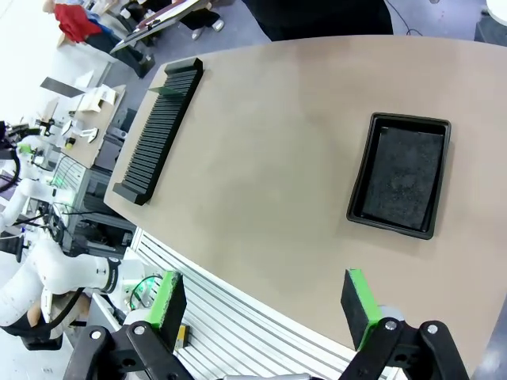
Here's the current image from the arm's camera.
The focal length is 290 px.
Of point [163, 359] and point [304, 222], point [163, 359] is higher.
